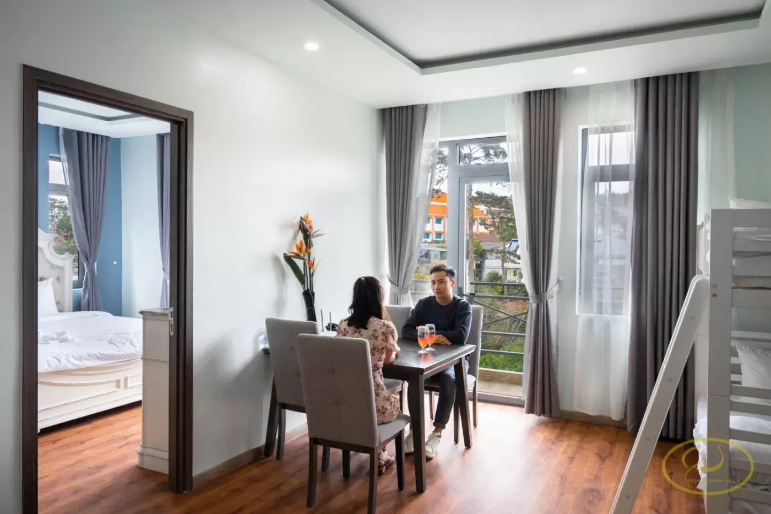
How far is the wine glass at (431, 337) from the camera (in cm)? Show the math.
Edges: (430, 323), (432, 350)
Real size ≈ 15.9 cm
Apparent size = sqrt((432 - 430)^2 + (350 - 323)^2) = 27 px
Focal length ≈ 580 px
Distance = focal length * real size / apparent size = 580 * 15.9 / 27 = 341.6 cm
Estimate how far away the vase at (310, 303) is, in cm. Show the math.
Edges: (308, 289), (310, 321)
Real size ≈ 22.3 cm
Apparent size = sqrt((310 - 308)^2 + (321 - 289)^2) = 32 px
Distance = focal length * real size / apparent size = 580 * 22.3 / 32 = 404.2 cm
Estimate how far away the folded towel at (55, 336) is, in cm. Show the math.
Edges: (38, 337), (72, 337)
Real size ≈ 27.1 cm
Apparent size = 72 - 38 = 34 px
Distance = focal length * real size / apparent size = 580 * 27.1 / 34 = 462.3 cm
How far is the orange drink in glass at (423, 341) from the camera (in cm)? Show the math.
Edges: (423, 325), (423, 353)
Real size ≈ 16.5 cm
Apparent size = 353 - 325 = 28 px
Distance = focal length * real size / apparent size = 580 * 16.5 / 28 = 341.8 cm
